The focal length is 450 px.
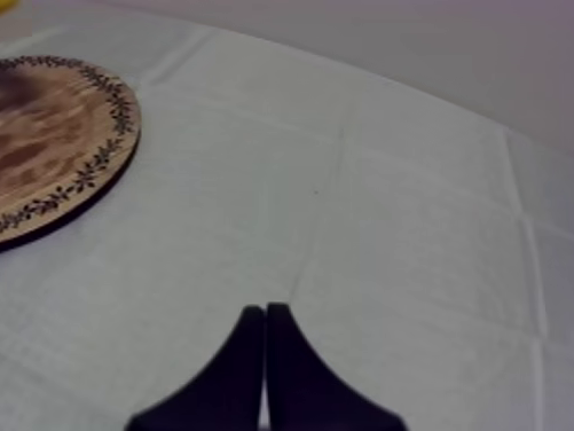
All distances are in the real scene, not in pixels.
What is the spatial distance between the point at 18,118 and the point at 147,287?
0.239 metres

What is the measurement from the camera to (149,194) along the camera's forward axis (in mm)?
355

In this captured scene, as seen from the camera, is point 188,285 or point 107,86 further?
point 107,86

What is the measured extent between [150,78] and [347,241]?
291 millimetres

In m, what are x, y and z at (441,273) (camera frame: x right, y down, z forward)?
(0.134, 0.050, 0.367)

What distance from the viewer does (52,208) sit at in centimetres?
31.0

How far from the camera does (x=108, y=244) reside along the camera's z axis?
310mm

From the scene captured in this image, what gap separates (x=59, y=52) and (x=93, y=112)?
0.164 meters

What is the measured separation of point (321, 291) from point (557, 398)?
0.222 m

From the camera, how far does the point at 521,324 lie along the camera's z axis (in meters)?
0.345

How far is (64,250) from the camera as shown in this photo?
295 millimetres

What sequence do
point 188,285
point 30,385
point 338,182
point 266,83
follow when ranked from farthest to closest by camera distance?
point 266,83
point 338,182
point 188,285
point 30,385

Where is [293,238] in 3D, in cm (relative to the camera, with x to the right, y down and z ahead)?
(0.5, 1.9, 35.6)

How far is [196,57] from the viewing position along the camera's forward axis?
52.8cm

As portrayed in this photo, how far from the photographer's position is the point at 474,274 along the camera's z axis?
1.231ft

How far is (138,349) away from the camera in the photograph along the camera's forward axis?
0.854 ft

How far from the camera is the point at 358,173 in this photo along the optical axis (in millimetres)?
434

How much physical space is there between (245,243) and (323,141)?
0.168 m

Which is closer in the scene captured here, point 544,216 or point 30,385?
point 30,385

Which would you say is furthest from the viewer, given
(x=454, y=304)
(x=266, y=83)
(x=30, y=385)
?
(x=266, y=83)

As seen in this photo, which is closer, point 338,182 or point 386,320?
point 386,320

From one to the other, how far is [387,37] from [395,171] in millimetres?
235

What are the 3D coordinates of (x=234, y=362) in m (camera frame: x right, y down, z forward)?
(-0.010, 0.028, 0.082)
